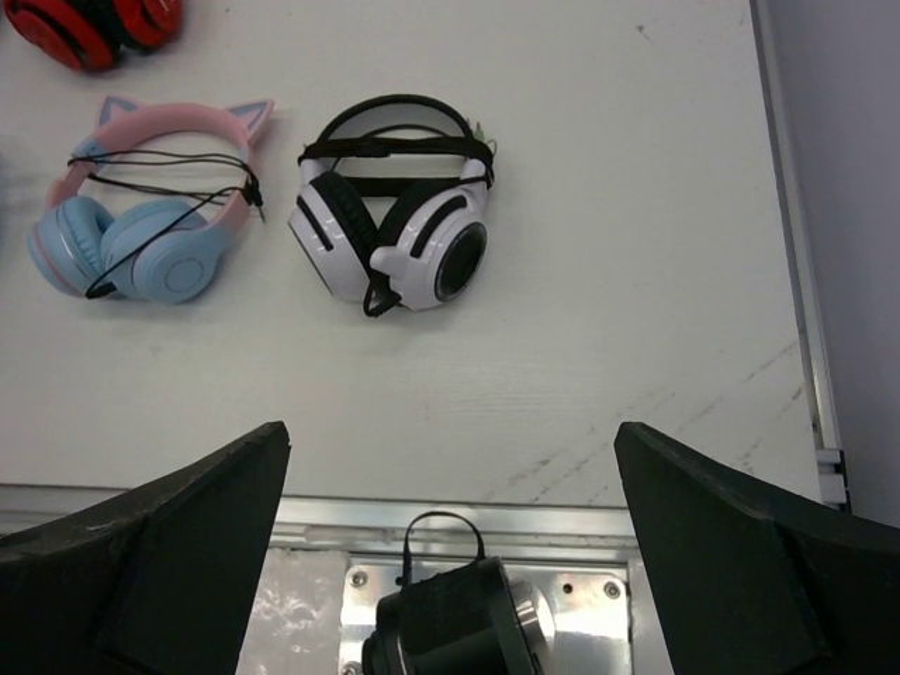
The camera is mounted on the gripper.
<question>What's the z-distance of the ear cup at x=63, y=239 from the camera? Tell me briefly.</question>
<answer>The distance from the camera to the ear cup at x=63, y=239 is 41.9 cm.</answer>
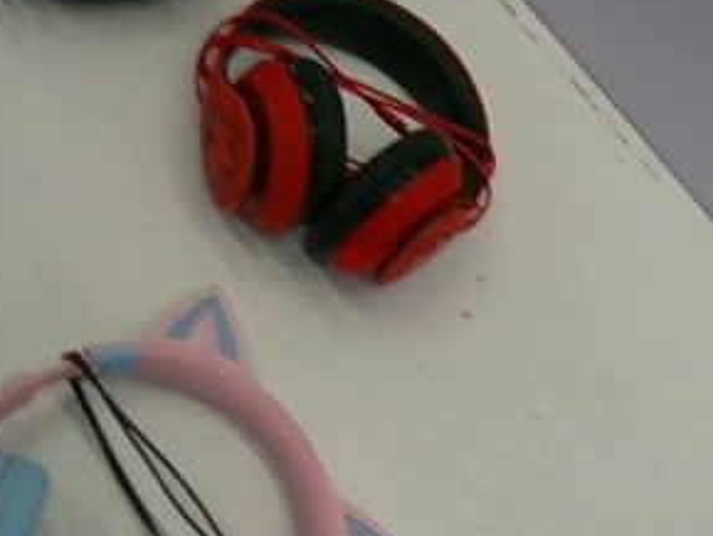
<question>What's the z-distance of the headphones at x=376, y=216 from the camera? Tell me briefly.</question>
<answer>The distance from the camera to the headphones at x=376, y=216 is 47.4 cm.</answer>
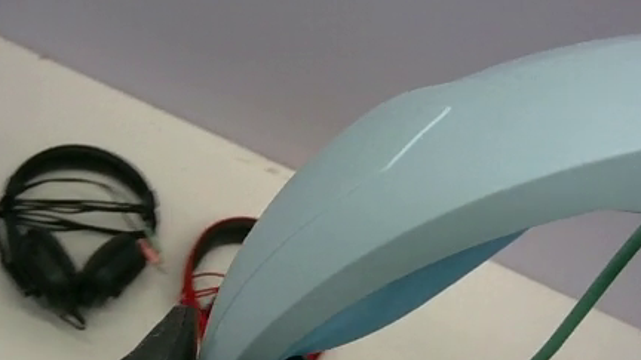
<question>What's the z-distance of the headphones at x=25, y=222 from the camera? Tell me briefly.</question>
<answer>The distance from the camera to the headphones at x=25, y=222 is 59.4 cm.</answer>
